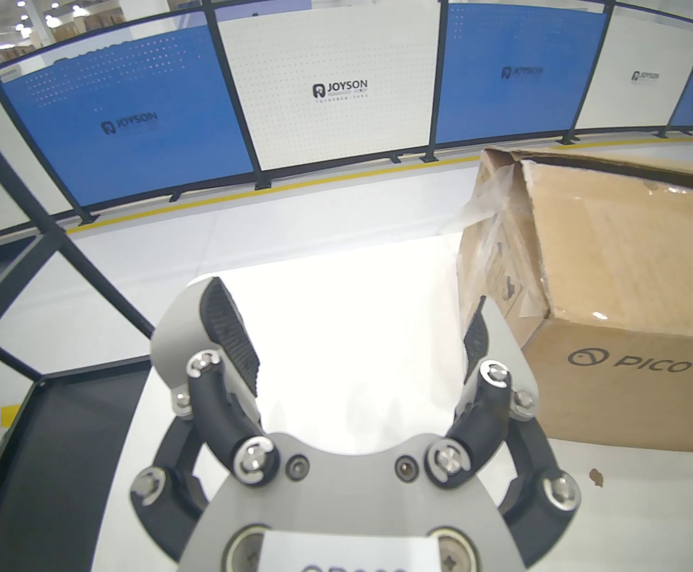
Next: the spot at pixel x=366, y=201 or the spot at pixel x=273, y=293, which is closer to the camera?
=> The nearer one is the spot at pixel x=273, y=293.
how far away is the spot at pixel x=104, y=133 from the camera in this shot
Report lengths in m.
=> 1.67m, roughly.
Roughly how far is the spot at pixel x=366, y=201 from the spot at pixel x=458, y=187 in the actual scene in m?
=> Roughly 0.71m in a straight line.
So how far is the spot at pixel x=104, y=133 from the spot at pixel x=335, y=365 in m?
=> About 2.49m apart.
